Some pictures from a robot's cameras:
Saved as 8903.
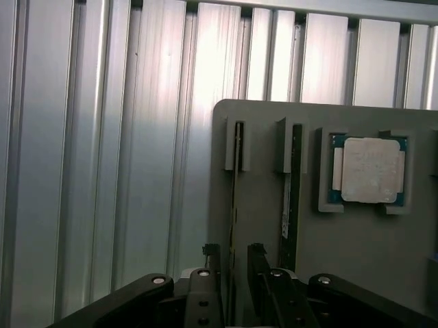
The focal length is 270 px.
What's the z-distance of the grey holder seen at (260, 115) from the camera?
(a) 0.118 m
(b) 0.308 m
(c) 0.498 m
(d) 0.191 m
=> (d) 0.191 m
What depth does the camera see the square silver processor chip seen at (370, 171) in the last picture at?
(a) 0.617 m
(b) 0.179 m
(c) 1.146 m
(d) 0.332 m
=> (b) 0.179 m
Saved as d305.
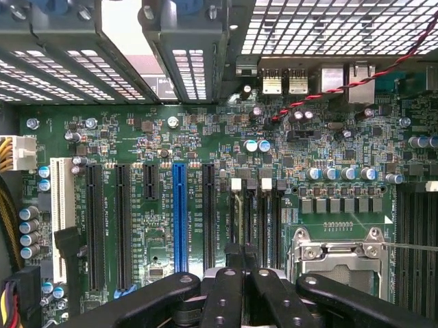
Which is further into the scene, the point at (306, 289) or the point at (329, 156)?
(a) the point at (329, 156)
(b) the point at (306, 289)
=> (a) the point at (329, 156)
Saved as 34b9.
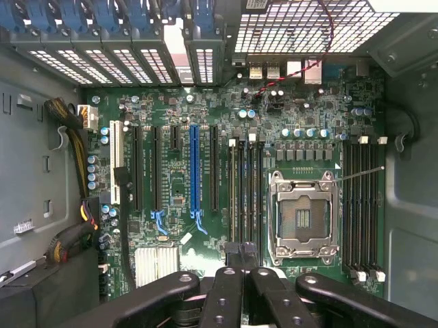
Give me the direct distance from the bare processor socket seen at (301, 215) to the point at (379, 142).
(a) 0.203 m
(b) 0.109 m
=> (b) 0.109 m
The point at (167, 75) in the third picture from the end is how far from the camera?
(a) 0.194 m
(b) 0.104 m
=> (a) 0.194 m
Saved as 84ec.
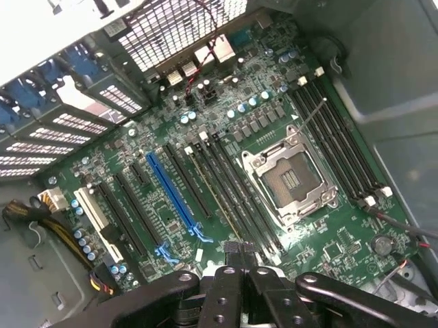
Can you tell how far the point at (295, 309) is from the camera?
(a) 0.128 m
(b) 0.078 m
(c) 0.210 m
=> (b) 0.078 m
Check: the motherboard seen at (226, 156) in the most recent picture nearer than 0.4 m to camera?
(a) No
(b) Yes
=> (b) Yes
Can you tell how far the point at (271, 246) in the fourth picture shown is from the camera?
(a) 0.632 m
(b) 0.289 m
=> (b) 0.289 m
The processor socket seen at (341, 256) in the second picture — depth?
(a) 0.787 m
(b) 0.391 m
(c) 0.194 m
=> (c) 0.194 m
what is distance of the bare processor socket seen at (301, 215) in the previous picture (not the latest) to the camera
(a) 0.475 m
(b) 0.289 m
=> (b) 0.289 m
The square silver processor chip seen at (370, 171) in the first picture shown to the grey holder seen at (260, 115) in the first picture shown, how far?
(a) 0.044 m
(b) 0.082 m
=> (b) 0.082 m
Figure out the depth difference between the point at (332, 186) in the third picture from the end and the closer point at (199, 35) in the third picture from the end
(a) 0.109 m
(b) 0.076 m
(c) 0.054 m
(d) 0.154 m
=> (a) 0.109 m
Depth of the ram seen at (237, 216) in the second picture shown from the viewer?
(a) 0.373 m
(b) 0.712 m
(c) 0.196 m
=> (c) 0.196 m
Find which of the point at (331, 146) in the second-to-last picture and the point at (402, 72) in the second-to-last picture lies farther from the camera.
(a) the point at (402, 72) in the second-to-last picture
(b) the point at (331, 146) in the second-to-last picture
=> (b) the point at (331, 146) in the second-to-last picture
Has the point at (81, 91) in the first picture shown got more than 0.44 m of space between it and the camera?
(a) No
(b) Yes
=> (a) No
